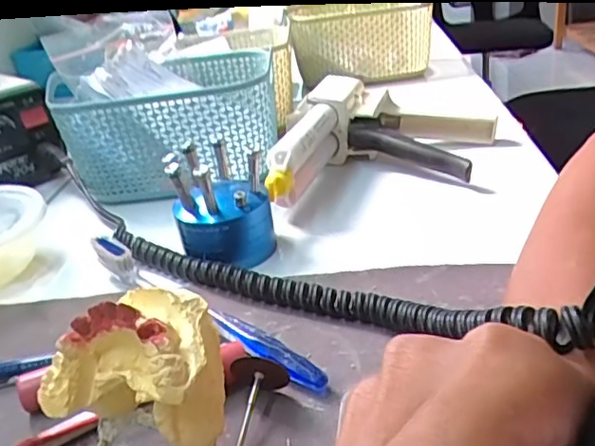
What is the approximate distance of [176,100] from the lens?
424 millimetres

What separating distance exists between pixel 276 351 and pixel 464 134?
0.919ft

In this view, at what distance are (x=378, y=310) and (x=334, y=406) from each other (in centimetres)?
5.7

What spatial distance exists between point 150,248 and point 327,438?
0.629ft

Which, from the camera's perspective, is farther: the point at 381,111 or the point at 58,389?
the point at 381,111

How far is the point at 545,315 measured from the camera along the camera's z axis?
0.648 ft

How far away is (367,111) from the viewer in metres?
0.475

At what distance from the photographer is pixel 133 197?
466 millimetres

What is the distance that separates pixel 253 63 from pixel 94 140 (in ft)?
0.505

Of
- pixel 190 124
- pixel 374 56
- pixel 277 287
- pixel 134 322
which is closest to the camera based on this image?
pixel 134 322

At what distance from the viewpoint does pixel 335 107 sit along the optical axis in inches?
17.83

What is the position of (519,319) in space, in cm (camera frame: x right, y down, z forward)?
(7.8, 3.4, 20.5)

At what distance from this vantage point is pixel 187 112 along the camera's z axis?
0.428 m

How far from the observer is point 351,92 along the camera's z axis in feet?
1.605

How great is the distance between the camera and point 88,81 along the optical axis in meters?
0.435

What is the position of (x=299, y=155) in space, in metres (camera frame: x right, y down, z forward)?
(0.001, -0.045, 0.401)

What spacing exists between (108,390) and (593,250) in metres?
0.197

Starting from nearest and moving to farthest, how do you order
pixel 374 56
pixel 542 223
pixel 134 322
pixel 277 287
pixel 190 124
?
pixel 134 322 < pixel 542 223 < pixel 277 287 < pixel 190 124 < pixel 374 56

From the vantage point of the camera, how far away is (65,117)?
0.435 metres

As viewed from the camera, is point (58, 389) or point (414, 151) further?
point (414, 151)

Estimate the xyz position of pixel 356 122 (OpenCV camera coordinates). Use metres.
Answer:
(0.046, -0.077, 0.461)

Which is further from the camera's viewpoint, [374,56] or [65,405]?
[374,56]

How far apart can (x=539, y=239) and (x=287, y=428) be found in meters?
0.136
